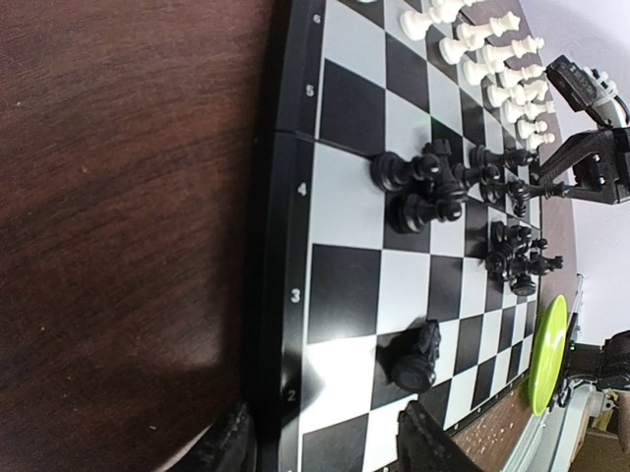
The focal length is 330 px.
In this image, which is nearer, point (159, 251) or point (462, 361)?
point (159, 251)

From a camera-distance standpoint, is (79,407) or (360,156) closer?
(79,407)

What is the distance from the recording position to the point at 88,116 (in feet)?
0.234

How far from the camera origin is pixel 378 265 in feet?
0.392

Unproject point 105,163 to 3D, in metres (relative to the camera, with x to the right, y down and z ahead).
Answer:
(-0.060, -0.023, 0.076)

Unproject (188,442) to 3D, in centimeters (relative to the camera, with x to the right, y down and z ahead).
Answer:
(-4.4, 6.4, 8.9)

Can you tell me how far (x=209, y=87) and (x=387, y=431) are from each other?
0.484ft

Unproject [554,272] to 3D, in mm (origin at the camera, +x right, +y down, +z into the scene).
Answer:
(307, 36, 368)

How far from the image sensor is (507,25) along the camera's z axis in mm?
158

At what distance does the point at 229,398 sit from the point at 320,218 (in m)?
0.067

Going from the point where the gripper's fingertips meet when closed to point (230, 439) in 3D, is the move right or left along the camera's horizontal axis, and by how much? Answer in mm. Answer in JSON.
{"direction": "left", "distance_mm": 24}

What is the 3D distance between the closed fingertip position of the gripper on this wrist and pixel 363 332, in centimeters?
3.4

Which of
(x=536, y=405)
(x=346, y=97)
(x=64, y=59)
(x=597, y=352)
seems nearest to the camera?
(x=64, y=59)

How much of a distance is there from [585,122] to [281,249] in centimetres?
60.3

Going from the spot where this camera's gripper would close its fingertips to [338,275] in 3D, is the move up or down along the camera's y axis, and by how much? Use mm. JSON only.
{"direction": "up", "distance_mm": 43}

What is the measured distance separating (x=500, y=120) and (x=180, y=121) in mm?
212

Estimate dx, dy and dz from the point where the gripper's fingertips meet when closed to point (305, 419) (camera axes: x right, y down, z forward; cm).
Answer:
(-0.7, 0.4, 0.5)

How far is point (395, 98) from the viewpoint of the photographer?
0.128 metres

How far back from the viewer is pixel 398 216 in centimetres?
12.6

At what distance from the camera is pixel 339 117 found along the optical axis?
109mm

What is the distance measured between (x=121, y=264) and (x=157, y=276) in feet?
0.037

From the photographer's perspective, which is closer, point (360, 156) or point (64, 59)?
point (64, 59)

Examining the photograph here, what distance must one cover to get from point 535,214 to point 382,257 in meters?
0.216

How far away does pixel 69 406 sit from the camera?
0.067 m

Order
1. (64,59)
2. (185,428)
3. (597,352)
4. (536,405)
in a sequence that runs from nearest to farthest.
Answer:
1. (64,59)
2. (185,428)
3. (536,405)
4. (597,352)

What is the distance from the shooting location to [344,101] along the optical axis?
0.362 ft

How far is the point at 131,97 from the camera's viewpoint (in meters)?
0.079
